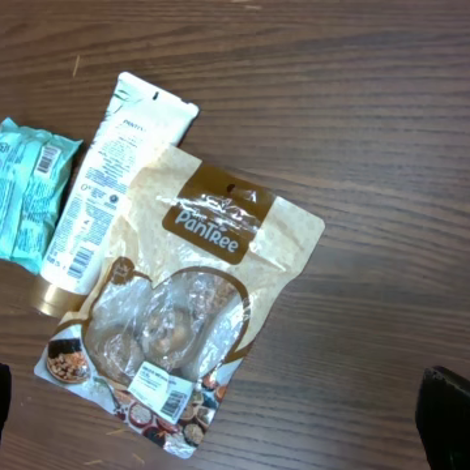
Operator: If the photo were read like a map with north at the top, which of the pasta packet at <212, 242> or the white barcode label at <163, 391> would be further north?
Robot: The pasta packet
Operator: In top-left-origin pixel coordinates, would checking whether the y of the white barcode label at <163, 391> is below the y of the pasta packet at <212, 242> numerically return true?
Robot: No
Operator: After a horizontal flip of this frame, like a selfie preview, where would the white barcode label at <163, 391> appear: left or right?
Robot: Right
